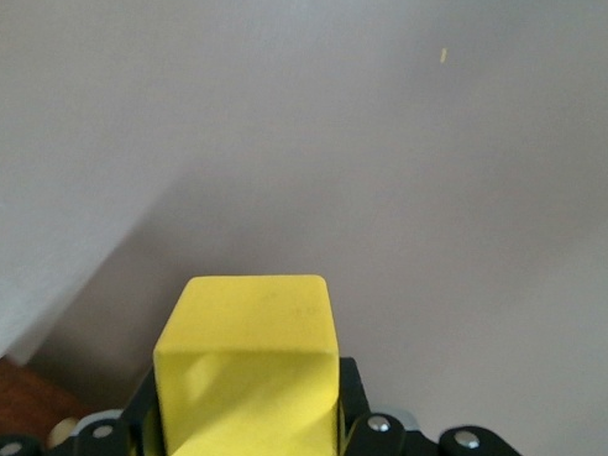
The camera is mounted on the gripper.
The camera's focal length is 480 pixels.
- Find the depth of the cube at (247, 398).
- Roughly 12.5 centimetres
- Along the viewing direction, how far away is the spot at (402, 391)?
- Roughly 49.4 centimetres
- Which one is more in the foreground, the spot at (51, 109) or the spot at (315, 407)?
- The spot at (315, 407)
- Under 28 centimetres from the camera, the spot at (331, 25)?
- No
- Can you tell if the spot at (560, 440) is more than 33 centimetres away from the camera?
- Yes
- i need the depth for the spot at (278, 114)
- Roughly 40.7 centimetres
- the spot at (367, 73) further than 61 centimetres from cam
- No
